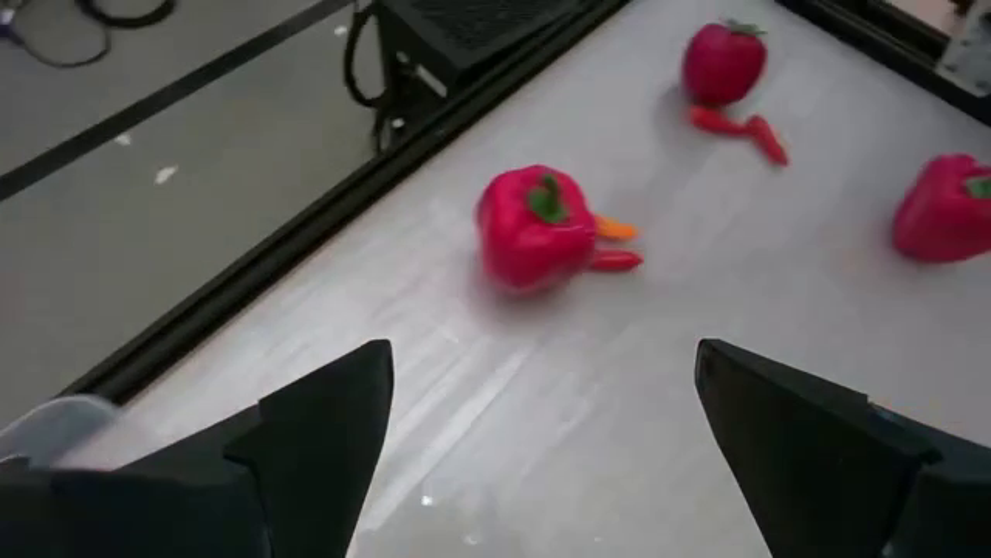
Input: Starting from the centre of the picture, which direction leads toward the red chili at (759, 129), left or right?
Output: right
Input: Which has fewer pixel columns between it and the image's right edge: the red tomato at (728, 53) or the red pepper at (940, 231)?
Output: the red pepper
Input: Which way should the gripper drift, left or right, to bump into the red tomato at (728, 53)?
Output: right
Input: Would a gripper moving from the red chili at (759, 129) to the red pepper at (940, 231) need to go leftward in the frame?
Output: no
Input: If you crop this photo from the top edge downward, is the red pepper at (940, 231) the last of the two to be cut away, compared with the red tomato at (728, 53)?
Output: yes
